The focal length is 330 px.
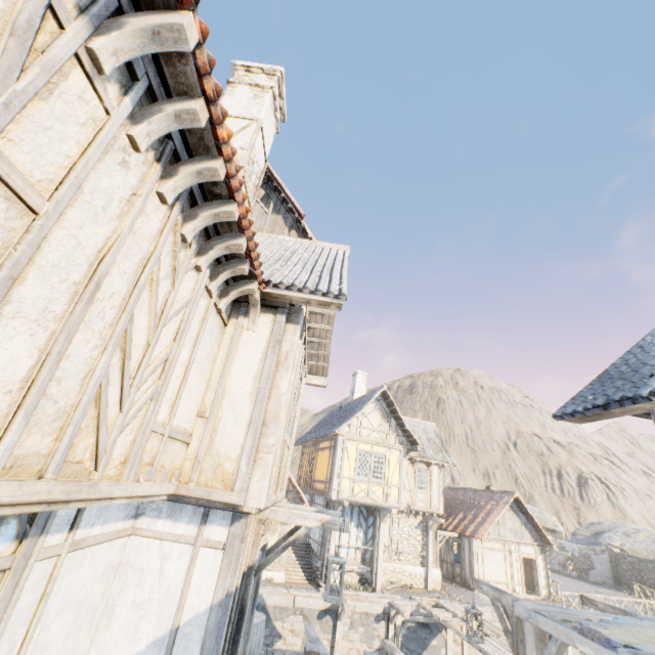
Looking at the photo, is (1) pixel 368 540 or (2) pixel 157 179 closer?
(2) pixel 157 179

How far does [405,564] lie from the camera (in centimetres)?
1958

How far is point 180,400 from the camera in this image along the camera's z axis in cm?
399

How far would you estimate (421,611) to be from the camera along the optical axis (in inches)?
610

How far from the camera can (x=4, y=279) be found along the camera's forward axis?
163 centimetres

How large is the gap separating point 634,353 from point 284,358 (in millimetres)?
5915

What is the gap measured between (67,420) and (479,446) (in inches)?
3337

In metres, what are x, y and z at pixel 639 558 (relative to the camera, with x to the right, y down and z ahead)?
(28.46, 21.07, 29.91)

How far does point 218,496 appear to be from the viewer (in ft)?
13.6

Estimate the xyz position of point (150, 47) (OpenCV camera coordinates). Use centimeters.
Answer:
(-114, -181, 212)

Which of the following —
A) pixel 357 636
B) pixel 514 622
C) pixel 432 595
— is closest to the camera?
pixel 514 622

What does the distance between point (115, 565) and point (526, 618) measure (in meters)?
6.79

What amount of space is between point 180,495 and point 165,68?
4562 millimetres

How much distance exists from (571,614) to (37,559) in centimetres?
807

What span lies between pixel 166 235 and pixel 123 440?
74.4 inches

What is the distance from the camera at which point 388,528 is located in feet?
65.9

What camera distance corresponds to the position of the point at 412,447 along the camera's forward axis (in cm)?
1822

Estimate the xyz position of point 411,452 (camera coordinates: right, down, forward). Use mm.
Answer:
(4826, 7166, 18719)

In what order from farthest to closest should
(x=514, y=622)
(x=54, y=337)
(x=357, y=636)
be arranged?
(x=357, y=636)
(x=514, y=622)
(x=54, y=337)

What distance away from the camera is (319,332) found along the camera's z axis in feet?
29.9

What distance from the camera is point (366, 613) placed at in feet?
48.8

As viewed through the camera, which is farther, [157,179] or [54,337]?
[157,179]

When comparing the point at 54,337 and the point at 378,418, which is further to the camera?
the point at 378,418
